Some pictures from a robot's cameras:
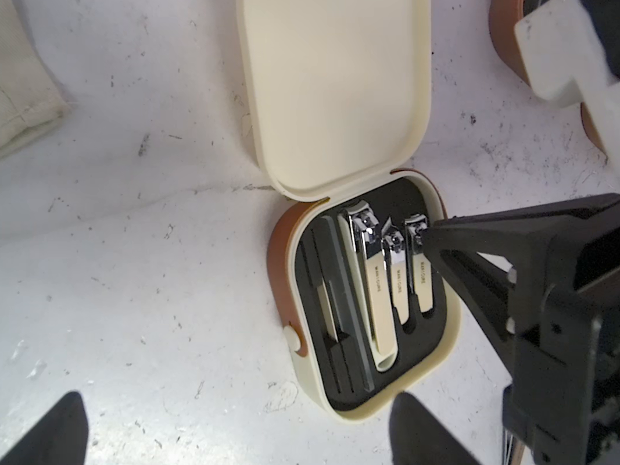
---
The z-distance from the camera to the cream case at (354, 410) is 221 mm.
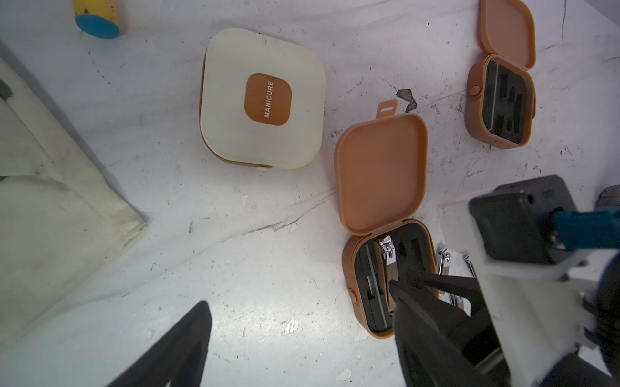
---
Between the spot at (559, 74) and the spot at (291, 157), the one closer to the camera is the spot at (291, 157).
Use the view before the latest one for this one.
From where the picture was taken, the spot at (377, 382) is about 230 mm away.
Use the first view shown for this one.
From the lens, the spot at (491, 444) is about 311 mm away.
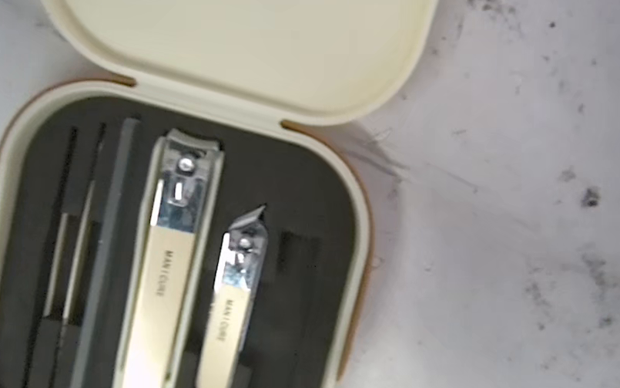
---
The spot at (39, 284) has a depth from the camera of 149 mm.
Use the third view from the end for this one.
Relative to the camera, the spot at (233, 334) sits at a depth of 191 mm.
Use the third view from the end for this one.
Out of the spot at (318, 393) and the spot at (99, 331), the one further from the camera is the spot at (318, 393).
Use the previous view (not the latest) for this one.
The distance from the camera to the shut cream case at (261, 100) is 190 mm.
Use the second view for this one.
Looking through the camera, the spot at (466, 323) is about 132 mm away.
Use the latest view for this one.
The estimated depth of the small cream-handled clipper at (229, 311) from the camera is 151 mm.
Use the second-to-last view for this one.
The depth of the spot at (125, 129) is 183 mm.
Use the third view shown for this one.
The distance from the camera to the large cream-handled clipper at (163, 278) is 146 mm.
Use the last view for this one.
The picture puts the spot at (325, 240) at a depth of 154 mm.
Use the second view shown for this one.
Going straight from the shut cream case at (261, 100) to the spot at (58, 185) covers 165 mm.
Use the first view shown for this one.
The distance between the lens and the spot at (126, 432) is 163 mm.
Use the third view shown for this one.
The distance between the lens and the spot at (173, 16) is 145 mm.
